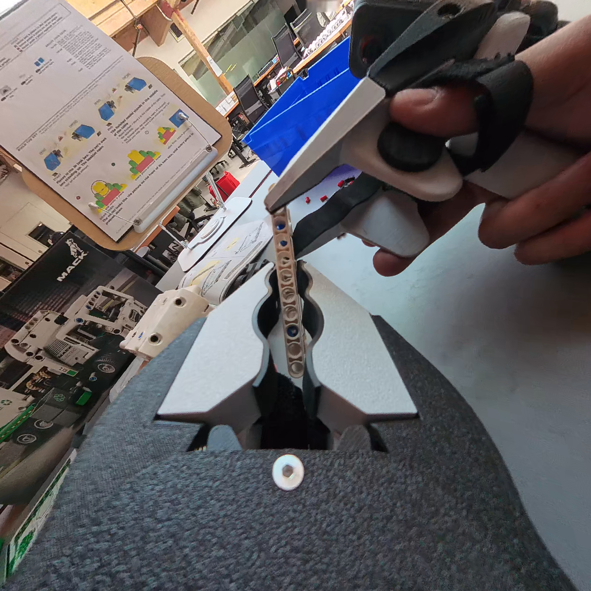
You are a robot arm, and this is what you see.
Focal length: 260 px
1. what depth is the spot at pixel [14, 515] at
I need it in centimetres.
37.3 cm
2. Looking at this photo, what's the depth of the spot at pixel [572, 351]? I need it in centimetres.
12.2 cm
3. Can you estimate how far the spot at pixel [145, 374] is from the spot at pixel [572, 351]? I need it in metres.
0.180 m
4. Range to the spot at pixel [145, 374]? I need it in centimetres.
7.3 cm
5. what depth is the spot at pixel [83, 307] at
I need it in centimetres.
39.5 cm
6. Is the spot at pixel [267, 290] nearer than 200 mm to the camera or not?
Yes
